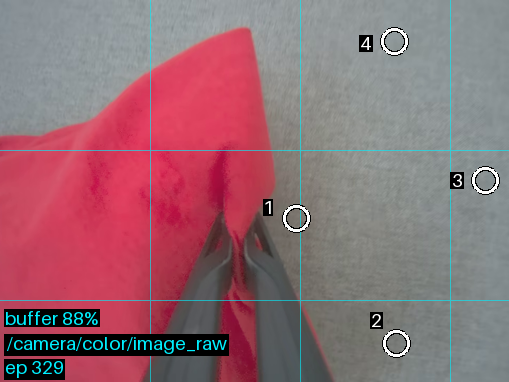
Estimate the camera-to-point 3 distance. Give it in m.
Somewhere near 0.131 metres.
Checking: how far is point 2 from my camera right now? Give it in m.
The depth is 0.123 metres.
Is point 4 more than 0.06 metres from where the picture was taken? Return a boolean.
true
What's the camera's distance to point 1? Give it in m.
Approximately 0.136 metres.
